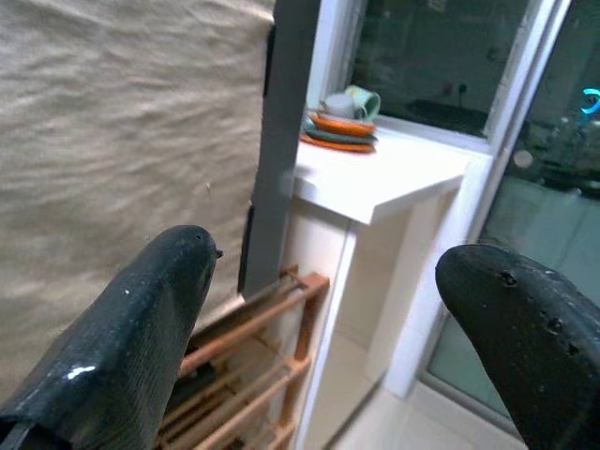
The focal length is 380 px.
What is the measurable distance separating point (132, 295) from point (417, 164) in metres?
0.920

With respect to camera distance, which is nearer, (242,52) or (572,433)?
(572,433)

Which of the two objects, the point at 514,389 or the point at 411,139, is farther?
the point at 411,139

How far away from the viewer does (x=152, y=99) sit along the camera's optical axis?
0.293m

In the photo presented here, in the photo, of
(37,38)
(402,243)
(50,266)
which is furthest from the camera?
(402,243)

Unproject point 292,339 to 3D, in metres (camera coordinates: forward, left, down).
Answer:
(0.698, 0.014, 0.224)

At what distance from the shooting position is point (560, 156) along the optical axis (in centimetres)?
96.3

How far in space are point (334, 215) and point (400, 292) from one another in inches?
16.97

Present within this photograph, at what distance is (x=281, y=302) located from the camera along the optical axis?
58.3 cm

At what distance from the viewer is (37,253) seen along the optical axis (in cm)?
26.5

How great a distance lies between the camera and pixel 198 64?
1.037ft

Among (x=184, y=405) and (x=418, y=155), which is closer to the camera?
(x=184, y=405)

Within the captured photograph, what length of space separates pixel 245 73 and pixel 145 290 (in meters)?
0.331

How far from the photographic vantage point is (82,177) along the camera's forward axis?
0.271m

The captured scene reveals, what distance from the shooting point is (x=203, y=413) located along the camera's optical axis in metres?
0.565

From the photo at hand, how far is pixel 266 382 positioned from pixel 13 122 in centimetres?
58.8

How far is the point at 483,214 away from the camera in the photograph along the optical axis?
1.000 meters

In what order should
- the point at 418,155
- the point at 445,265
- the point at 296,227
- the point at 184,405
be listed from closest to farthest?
the point at 445,265, the point at 184,405, the point at 296,227, the point at 418,155

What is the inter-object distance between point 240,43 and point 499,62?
2.648 ft

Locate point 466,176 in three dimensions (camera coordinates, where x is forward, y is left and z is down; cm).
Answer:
(94.6, -41.3, -10.3)

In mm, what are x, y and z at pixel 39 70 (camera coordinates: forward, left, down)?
(231, 159, -89)

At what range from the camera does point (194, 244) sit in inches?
3.53

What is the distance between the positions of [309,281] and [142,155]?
1.291 ft
